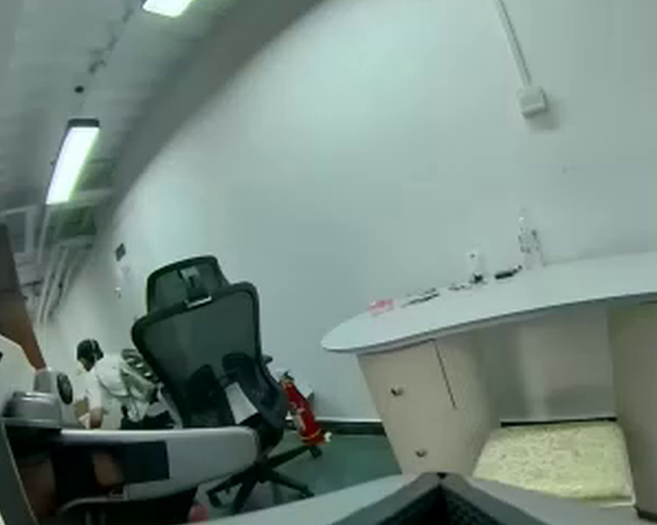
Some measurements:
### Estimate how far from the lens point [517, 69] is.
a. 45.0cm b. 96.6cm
b

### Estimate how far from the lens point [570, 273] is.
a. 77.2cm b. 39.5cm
a

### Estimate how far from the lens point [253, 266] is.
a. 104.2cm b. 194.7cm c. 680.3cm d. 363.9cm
b

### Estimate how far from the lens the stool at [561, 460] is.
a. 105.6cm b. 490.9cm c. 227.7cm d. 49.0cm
d

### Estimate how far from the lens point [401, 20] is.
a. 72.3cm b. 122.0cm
b

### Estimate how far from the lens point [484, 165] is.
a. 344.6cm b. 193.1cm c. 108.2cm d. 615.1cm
c

